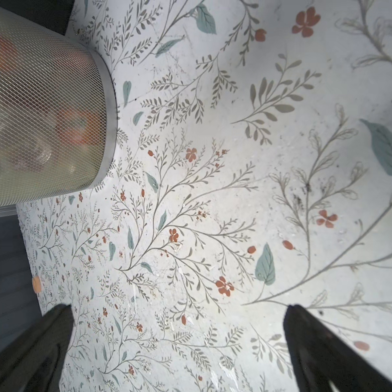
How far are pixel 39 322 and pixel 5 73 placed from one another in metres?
0.24

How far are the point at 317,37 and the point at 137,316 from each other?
0.36m

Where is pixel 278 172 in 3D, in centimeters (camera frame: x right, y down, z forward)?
(6.2, -1.7, 17.4)

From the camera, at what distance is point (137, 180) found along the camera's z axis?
0.28 metres

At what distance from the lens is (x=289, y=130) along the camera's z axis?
166mm

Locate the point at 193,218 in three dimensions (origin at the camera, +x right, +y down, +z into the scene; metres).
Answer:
(-0.004, 0.022, 0.233)

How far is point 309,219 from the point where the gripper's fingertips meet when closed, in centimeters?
11.8

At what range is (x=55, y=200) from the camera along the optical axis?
1.582 ft

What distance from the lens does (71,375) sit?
1.775 feet

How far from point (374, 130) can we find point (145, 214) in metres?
0.23

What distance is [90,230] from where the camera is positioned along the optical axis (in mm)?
390

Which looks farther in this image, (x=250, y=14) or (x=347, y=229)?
(x=250, y=14)

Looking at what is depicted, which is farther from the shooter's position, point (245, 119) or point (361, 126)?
point (245, 119)

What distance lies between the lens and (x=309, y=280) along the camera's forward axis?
17.0 cm

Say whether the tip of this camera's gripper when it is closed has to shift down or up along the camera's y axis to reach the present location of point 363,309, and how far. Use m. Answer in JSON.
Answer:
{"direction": "down", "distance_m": 0.020}

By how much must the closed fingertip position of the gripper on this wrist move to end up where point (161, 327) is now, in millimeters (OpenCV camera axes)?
(-38, 113, 195)

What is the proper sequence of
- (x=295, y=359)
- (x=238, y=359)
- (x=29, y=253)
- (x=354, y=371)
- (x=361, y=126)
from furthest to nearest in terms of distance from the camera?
(x=29, y=253), (x=238, y=359), (x=361, y=126), (x=295, y=359), (x=354, y=371)

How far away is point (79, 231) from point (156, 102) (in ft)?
0.99

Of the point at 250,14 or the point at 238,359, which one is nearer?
the point at 250,14

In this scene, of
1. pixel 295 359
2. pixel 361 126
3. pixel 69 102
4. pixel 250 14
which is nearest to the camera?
pixel 295 359

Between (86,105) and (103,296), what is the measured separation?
300 millimetres

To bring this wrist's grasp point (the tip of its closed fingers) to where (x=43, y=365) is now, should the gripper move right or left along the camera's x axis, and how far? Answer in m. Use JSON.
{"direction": "left", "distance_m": 0.046}

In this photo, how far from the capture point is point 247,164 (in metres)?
0.19

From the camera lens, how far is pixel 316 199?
0.527 feet

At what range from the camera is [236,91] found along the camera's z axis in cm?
18.7

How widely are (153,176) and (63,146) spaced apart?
4.58 inches

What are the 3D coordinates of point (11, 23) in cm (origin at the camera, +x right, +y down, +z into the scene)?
(-20.0, -17.5, 22.0)
